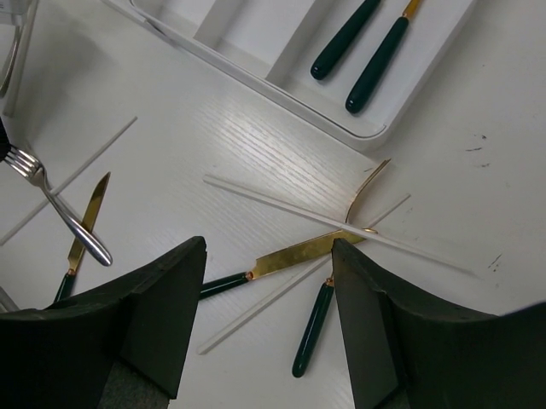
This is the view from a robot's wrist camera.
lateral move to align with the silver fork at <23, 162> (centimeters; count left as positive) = +30
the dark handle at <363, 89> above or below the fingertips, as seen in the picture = above
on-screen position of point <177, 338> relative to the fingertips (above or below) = below
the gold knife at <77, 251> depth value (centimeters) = 35
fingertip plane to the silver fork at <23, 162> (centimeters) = 20
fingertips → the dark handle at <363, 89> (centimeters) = 17
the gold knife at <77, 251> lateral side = left
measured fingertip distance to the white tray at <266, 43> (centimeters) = 23
